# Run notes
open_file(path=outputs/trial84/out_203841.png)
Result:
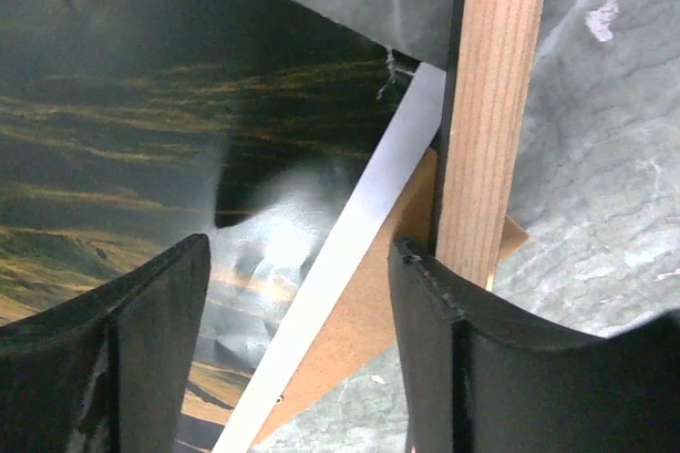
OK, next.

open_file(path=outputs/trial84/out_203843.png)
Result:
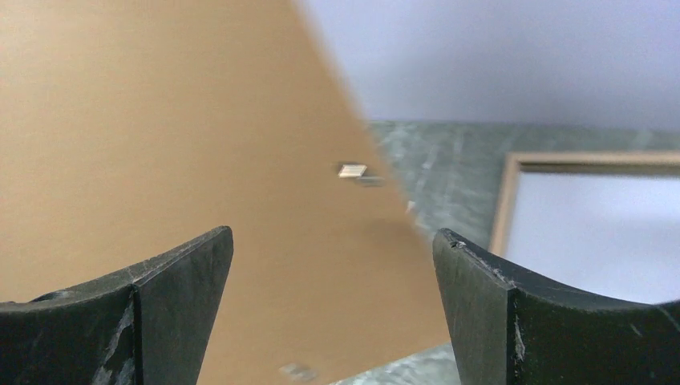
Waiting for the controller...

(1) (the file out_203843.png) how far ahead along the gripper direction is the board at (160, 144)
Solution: 75 mm from the fingertips.
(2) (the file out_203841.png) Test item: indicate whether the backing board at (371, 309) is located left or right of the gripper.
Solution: From what I can see, right.
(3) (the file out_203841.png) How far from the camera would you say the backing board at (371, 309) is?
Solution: Around 164 mm.
